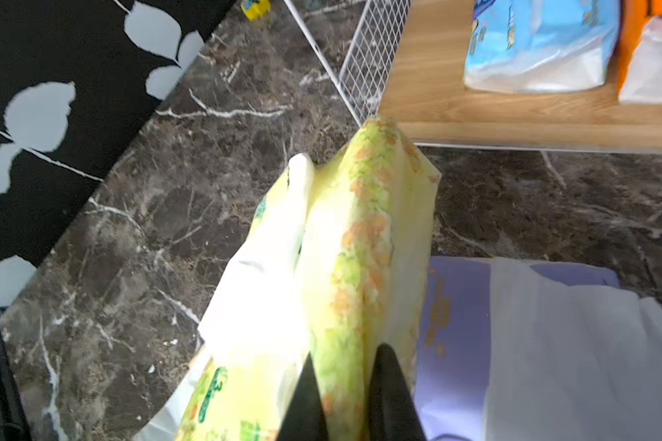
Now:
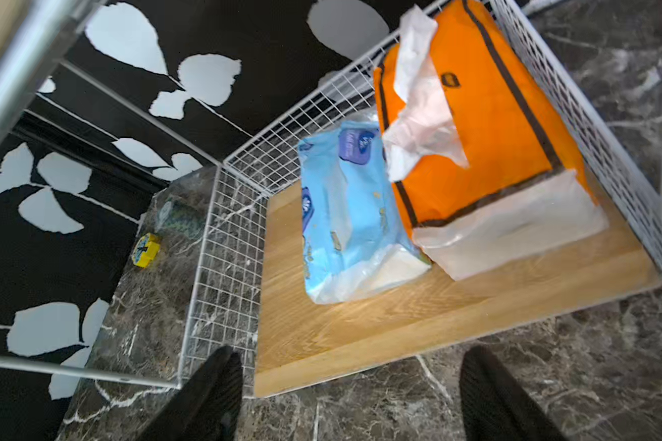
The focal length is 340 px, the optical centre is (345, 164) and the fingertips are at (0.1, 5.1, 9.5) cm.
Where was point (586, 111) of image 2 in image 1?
out of view
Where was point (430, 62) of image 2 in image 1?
out of view
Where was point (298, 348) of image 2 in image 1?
[425, 114]
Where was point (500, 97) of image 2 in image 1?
out of view
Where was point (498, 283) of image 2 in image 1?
out of view
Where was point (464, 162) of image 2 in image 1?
out of view
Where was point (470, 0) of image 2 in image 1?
out of view
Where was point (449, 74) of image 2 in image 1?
out of view
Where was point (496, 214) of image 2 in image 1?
out of view
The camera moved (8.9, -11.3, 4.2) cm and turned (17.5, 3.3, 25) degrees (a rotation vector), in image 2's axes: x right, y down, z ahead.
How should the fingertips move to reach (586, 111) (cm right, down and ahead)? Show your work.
Same point in image 1: out of view, so can't triangulate
Depth by eye ≈ 15.9 cm
Right of the camera ≈ 11.3 cm
Down from the camera ≈ -2.3 cm
From the fingertips = (right, down, depth) − fingertips = (11.3, -2.3, 15.9) − (0.1, 5.1, 9.5) = (11.2, -7.4, 6.4) cm
Is that point where the fingertips would close? no
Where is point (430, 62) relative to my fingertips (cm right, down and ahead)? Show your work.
Same point in image 1: out of view, so can't triangulate
Depth by eye ≈ 21.2 cm
Right of the camera ≈ 5.3 cm
Down from the camera ≈ -5.9 cm
From the fingertips = (right, down, depth) − fingertips = (5.3, -5.9, 21.2) − (0.1, 5.1, 9.5) = (5.2, -11.0, 11.7) cm
Is that point where the fingertips would close? no
